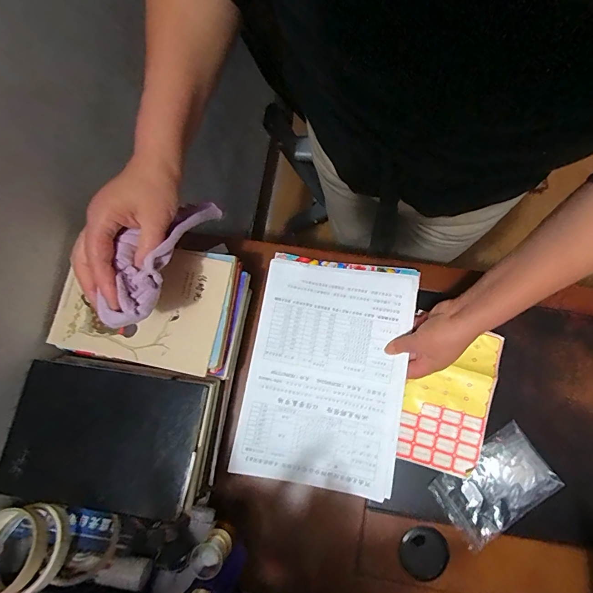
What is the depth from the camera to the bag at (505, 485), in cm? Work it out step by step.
Edge pixels: (449, 519), (538, 452)
True span parallel to the image plane ~ 15.0 cm
Span in the image = sqrt((538 - 449)**2 + (519 - 452)**2) = 111 px
Focal length ~ 360 px
Depth = focal length * true span / span in the image = 360 * 15.0 / 111 = 48.6 cm
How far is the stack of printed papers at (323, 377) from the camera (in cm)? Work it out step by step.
Edge pixels: (353, 264), (309, 486)
True span parallel to the image plane ~ 31.1 cm
Span in the image = sqrt((353 - 309)**2 + (486 - 264)**2) = 226 px
Depth = focal length * true span / span in the image = 360 * 31.1 / 226 = 49.5 cm
